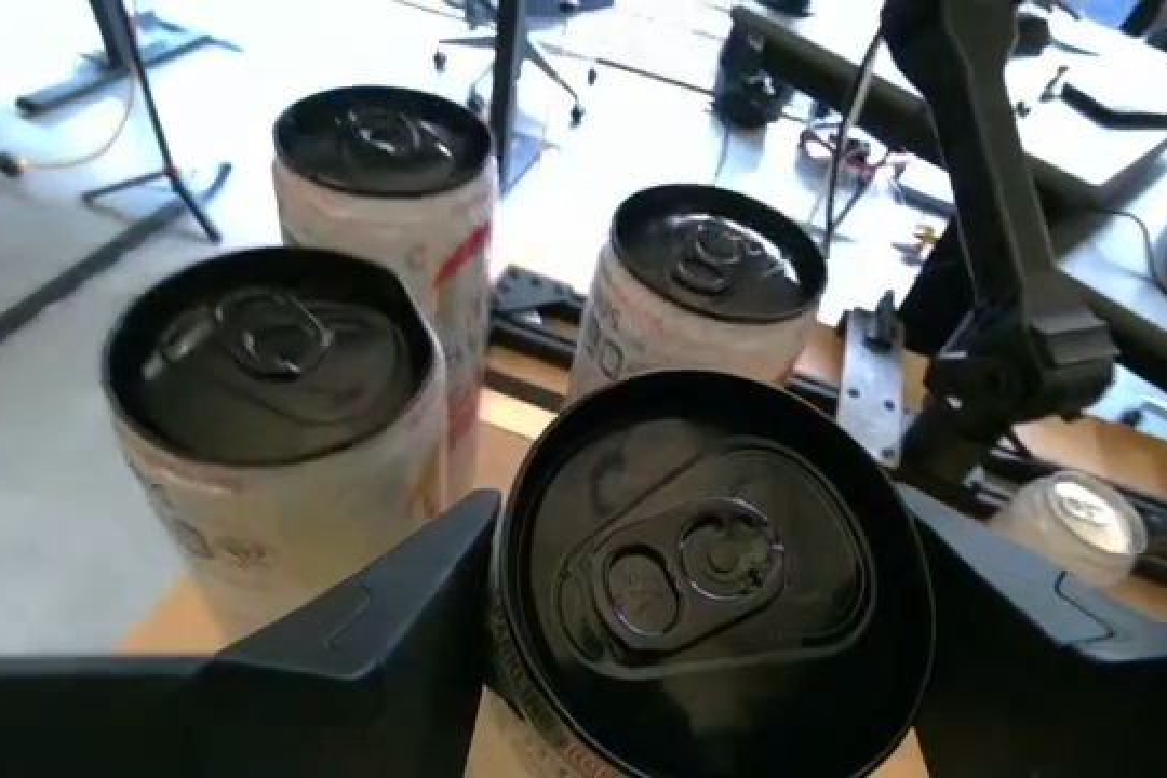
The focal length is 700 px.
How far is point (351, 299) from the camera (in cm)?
13.2
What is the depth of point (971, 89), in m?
0.461
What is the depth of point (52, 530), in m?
1.185
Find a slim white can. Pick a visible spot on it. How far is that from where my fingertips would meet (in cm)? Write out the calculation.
Where the fingertips would meet: pixel (665, 519), depth: about 11.0 cm
Slim white can: pixel (707, 288), depth: about 15.7 cm
Ahead = object depth - fingertip depth = 15.7 - 11.0 = 4.7 cm
Right of the fingertips: about 1.4 cm
Down from the fingertips: about -4.3 cm
Total distance = sqrt(ahead^2 + right^2 + down^2) = sqrt(4.7^2 + 1.4^2 + (-4.3)^2) = 6.5 cm
